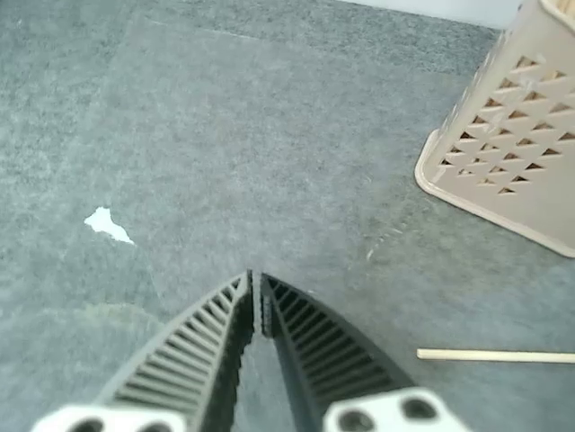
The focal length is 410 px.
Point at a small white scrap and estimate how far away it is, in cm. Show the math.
Pixel: (101, 222)
Edge pixels: (93, 213), (130, 243)
Size in the image = sqrt((130 - 93)^2 + (243 - 213)^2) = 48 px
Actual size: about 2.9 cm
Distance = focal length * actual size / size in the image = 410 * 2.9 / 48 = 24.8 cm
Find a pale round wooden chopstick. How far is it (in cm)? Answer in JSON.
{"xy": [424, 353], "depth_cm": 25.0}
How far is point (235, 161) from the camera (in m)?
0.264
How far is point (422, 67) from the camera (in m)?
0.323
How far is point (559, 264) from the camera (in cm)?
29.2
